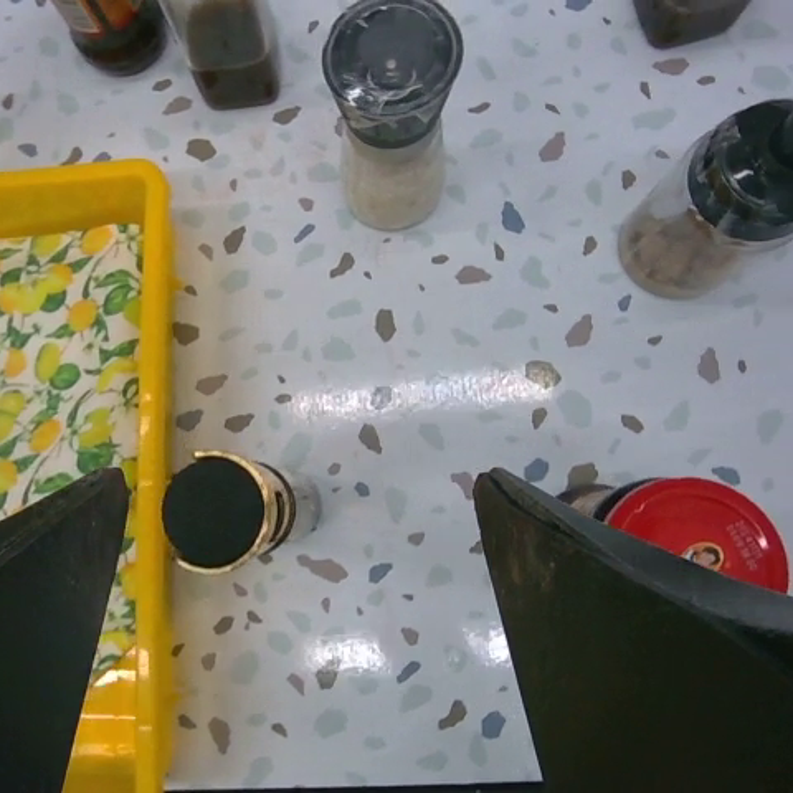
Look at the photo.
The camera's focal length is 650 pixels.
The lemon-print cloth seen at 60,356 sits 39.5 centimeters from the camera.
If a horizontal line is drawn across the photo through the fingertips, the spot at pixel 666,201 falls above it.
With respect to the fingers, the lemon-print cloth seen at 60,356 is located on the left.
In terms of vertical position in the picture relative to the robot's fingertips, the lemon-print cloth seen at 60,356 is further up.
